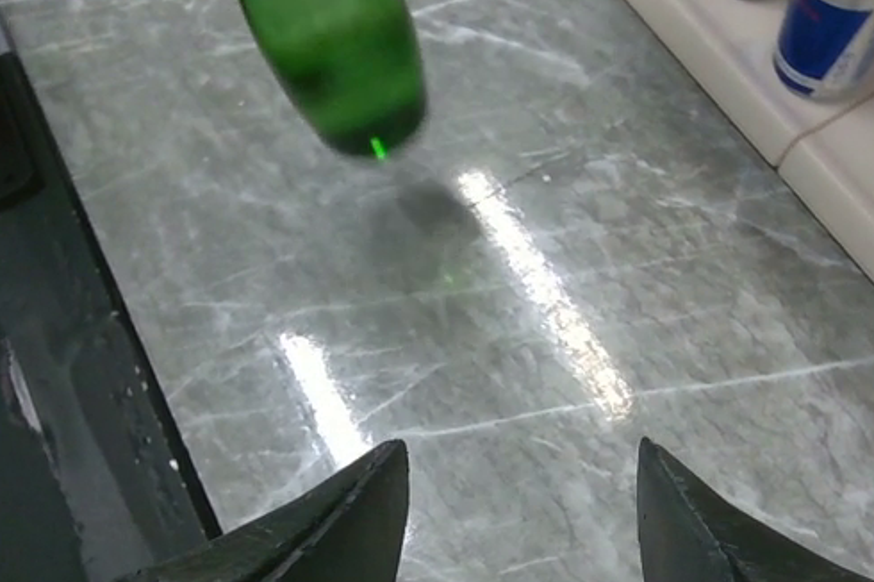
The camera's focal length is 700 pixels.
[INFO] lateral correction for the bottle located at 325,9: Left
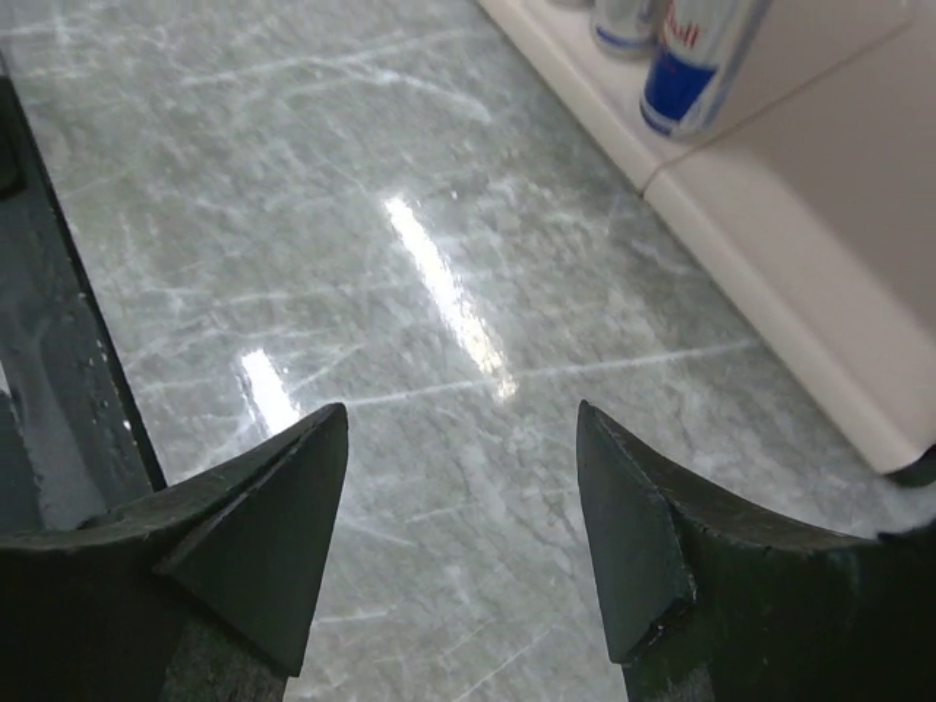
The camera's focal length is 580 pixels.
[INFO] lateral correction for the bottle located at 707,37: Right
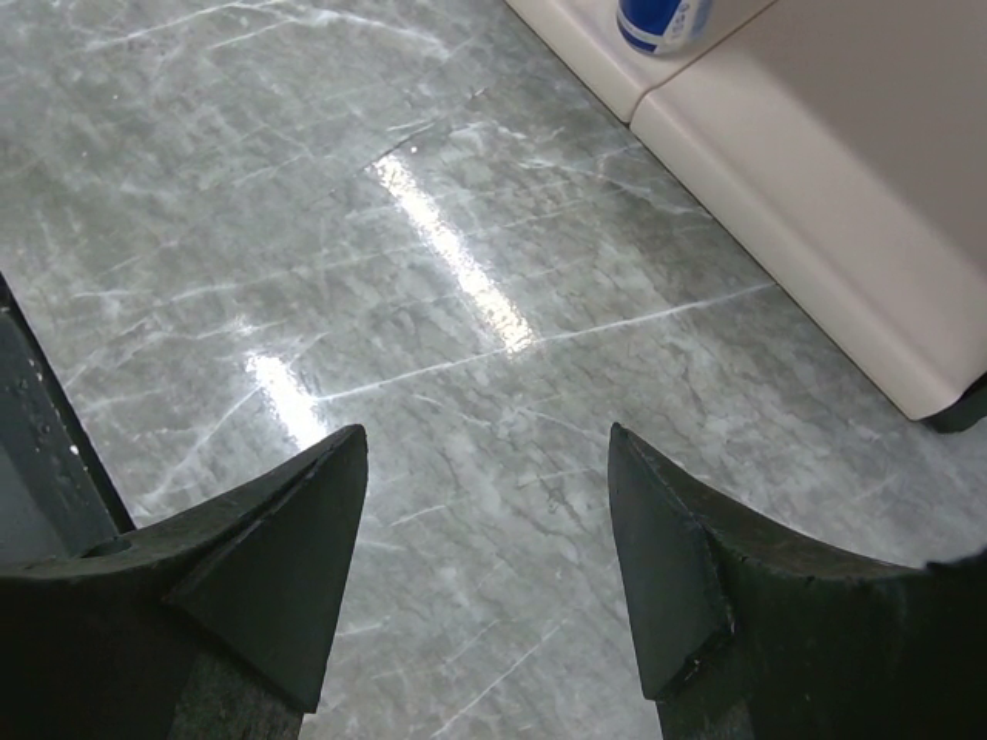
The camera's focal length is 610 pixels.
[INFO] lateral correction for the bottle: Right
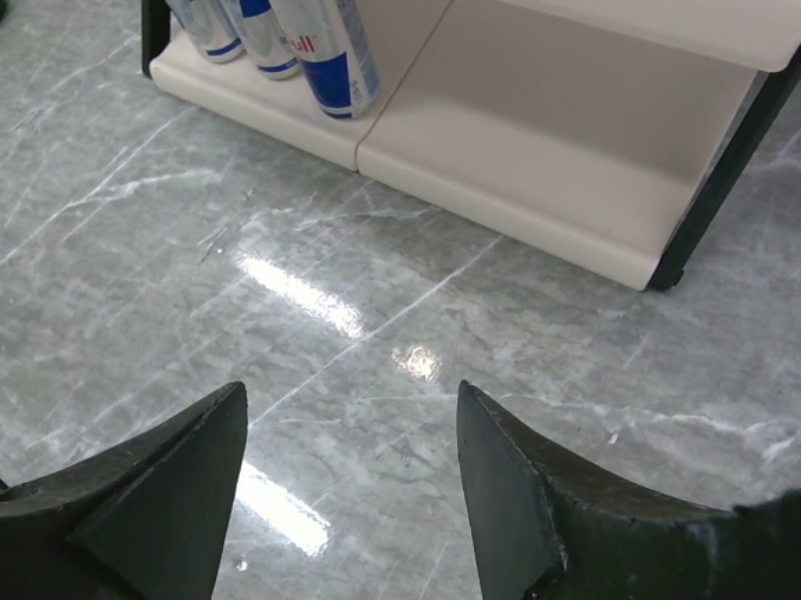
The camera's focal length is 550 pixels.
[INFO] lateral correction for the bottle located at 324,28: Left
